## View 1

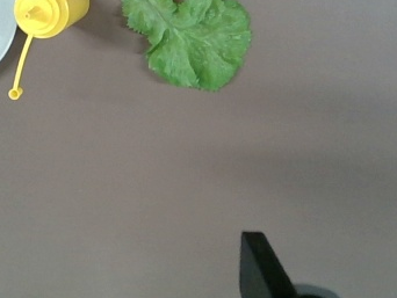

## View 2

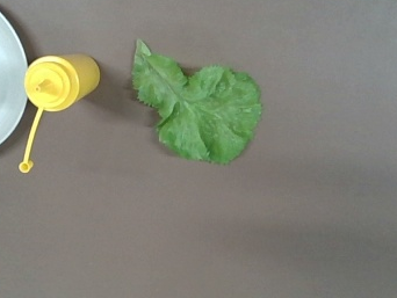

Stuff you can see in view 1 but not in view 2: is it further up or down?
down
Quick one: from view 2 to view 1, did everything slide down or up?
up
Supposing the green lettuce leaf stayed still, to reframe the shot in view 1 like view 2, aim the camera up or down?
up
